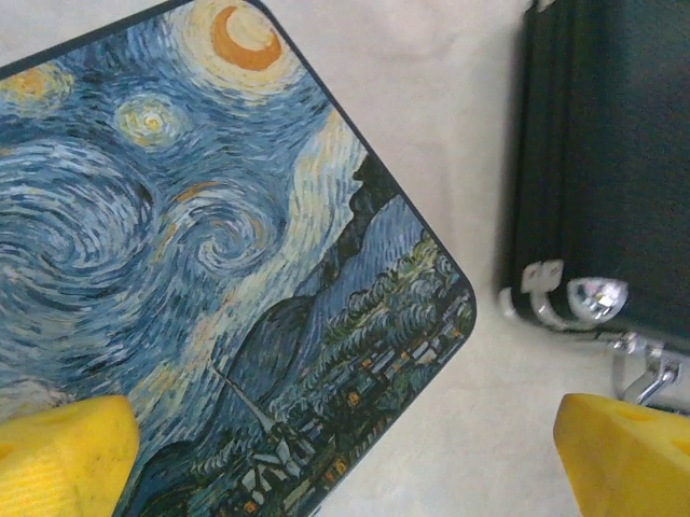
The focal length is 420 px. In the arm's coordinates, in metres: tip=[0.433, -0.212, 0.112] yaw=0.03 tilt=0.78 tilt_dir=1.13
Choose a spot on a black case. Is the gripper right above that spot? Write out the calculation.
Black case: at (615, 161)
Going straight down, the gripper lands at: (251, 390)
Gap right in the picture: about 0.140 m
Gap up in the picture: about 0.096 m
Picture right, in the arm's axes = (cos(yaw), sin(yaw)) = (cos(0.03), sin(0.03)) = (1.000, 0.030)
Picture up, in the arm's axes = (-sin(yaw), cos(yaw)) = (-0.030, 1.000)
Move = gap right * picture right + gap up * picture up = 0.140 * (1.000, 0.030) + 0.096 * (-0.030, 1.000) = (0.137, 0.100) m
New position = tip + move = (0.433, -0.212) + (0.137, 0.100) = (0.570, -0.112) m
Distance to move = sqrt(0.137^2 + 0.100^2) = 0.170 m
Lined up (within 0.02 m)? 0.170 >= 0.02, so no
